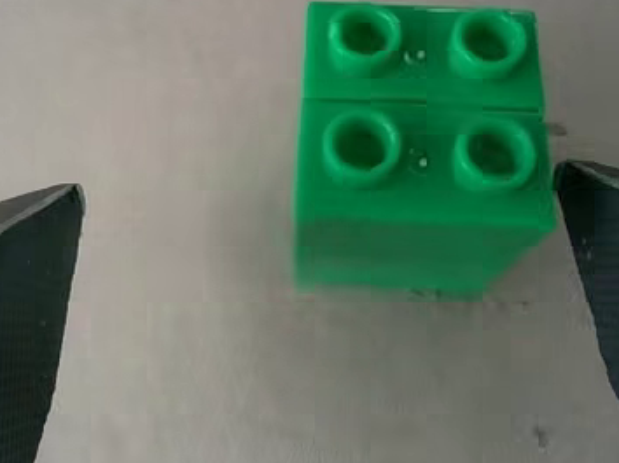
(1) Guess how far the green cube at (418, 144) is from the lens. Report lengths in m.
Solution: Around 0.087 m.
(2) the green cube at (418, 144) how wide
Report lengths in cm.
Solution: Around 3.1 cm.
